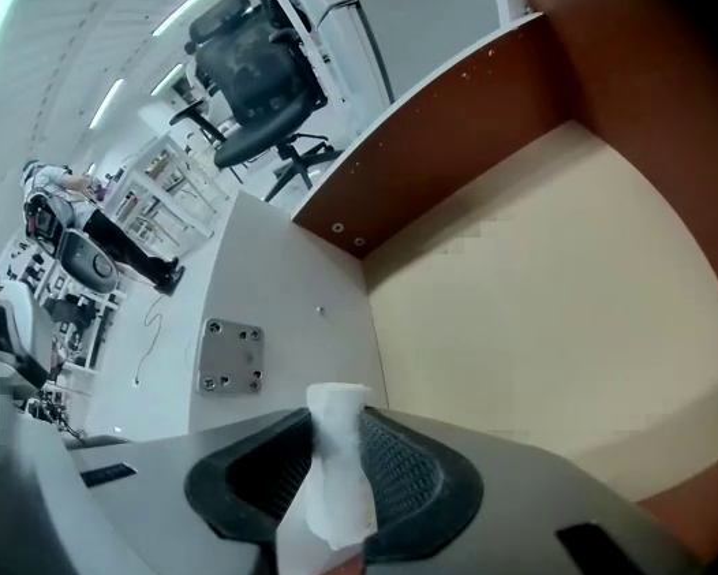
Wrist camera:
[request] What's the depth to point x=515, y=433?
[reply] 0.100 metres
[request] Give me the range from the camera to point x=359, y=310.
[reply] 0.204 metres
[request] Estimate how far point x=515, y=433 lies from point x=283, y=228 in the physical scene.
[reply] 0.240 metres
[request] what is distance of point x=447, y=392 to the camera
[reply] 0.142 metres
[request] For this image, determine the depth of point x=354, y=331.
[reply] 0.183 metres
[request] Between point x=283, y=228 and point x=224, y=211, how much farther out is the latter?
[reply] 1.356 metres
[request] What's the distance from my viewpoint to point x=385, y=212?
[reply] 0.203 metres
